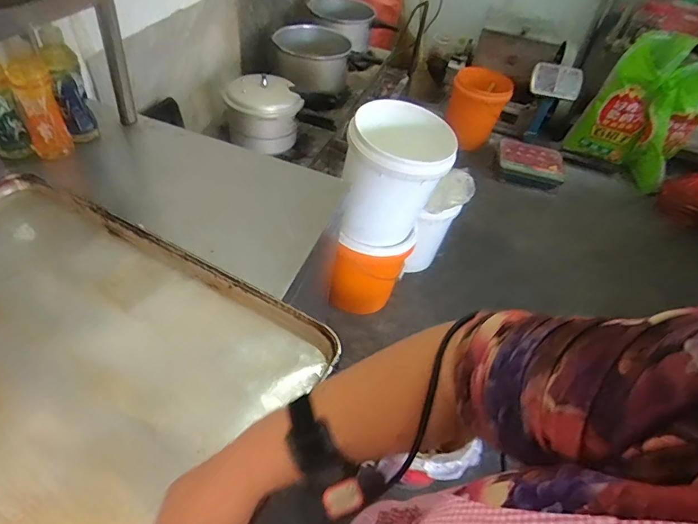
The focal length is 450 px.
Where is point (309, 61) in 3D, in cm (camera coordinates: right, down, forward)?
(-16.1, -79.8, 178.7)

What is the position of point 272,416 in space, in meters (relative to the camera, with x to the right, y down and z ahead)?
(-0.066, 0.130, 0.377)

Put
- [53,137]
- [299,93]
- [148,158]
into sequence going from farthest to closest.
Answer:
[299,93] → [148,158] → [53,137]

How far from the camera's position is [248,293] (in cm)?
59.7

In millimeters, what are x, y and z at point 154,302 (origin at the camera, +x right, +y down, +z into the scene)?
(-260, 53, 581)

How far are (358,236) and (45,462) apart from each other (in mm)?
1142

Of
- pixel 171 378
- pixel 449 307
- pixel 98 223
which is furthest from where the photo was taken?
pixel 449 307

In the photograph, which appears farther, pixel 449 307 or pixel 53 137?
pixel 449 307

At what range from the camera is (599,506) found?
7.83 inches

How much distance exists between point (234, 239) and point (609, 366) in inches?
25.22

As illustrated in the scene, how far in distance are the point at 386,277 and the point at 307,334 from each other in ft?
3.549

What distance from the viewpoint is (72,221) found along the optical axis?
0.637 metres

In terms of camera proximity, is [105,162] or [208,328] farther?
[105,162]

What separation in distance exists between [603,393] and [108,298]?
0.557 m

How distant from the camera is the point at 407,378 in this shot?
1.180ft

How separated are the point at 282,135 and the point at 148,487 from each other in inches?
54.53

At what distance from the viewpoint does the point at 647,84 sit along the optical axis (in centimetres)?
239.9

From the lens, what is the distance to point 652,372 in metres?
0.226

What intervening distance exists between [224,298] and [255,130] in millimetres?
1134

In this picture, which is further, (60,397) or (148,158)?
(148,158)

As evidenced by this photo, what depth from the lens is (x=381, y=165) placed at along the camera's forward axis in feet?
4.028

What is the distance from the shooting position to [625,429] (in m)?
0.225

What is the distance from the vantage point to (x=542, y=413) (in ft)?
0.887
